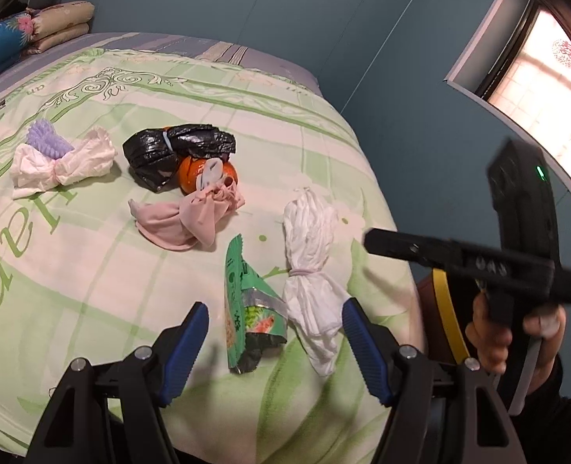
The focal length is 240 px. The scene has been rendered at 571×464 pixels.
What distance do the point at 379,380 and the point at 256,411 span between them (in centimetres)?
10.8

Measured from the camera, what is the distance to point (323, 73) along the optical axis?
1391 mm

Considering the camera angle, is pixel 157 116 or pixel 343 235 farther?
pixel 157 116

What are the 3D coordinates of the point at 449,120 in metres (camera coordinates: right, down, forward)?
(0.614, -0.421, 0.672)

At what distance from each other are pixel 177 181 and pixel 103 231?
0.10m

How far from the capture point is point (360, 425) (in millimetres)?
147

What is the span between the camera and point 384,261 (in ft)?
0.92

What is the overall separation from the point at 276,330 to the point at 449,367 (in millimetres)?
94

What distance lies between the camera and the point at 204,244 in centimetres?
19.9

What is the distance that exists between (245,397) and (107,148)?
10.58 inches

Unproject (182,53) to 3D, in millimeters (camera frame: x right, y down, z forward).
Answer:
(-425, -774, 752)

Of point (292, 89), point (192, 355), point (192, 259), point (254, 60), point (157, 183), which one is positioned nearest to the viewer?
point (192, 355)

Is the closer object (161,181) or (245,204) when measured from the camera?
(161,181)

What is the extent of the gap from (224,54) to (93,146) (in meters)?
1.05

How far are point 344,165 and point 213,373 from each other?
1.185 feet

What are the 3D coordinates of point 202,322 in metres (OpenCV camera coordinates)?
(-0.039, 0.043, 0.103)

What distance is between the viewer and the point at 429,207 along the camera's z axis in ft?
2.39

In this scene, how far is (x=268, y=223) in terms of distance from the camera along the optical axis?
0.25 meters

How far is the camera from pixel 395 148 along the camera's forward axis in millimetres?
974

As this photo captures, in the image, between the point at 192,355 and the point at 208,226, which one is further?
the point at 208,226

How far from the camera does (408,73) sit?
36.54 inches

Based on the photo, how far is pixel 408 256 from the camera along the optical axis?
14.7 cm

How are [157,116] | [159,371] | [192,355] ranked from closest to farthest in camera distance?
[159,371], [192,355], [157,116]
